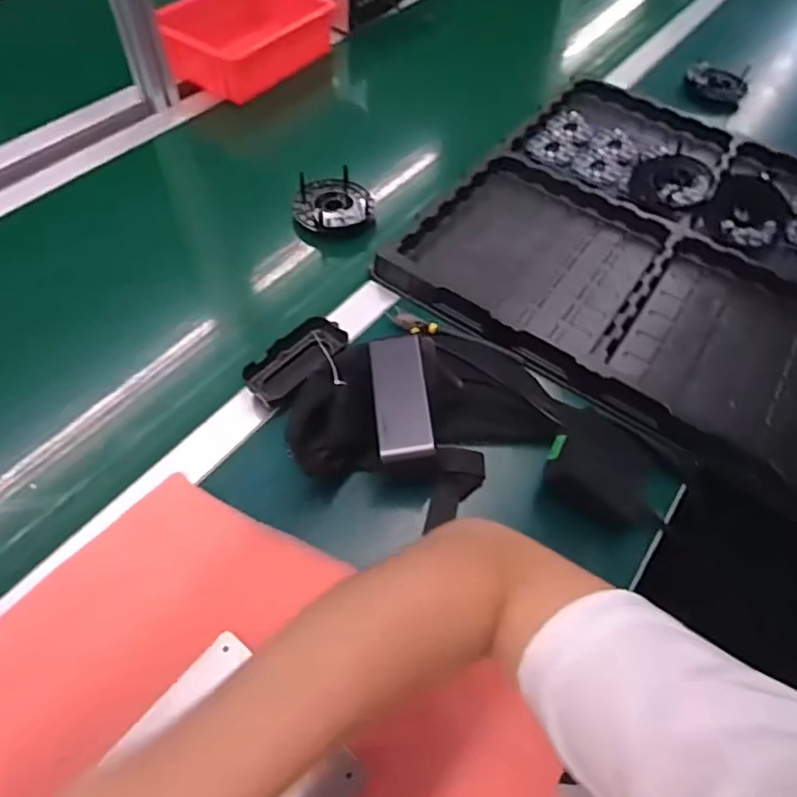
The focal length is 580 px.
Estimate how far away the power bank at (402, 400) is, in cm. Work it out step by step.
Opposite edges: (391, 337), (408, 462)
Real span ≈ 11.1 cm
Span in pixels = √((408 − 391)² + (462 − 337)²) = 126 px
Depth = focal length × real span ÷ span in pixels = 580 × 11.1 ÷ 126 = 51.1 cm
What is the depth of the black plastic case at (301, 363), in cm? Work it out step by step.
Opposite edges: (255, 398), (336, 323)
Real span ≈ 11.2 cm
Span in pixels = √((336 − 255)² + (398 − 323)²) = 110 px
Depth = focal length × real span ÷ span in pixels = 580 × 11.2 ÷ 110 = 59.1 cm
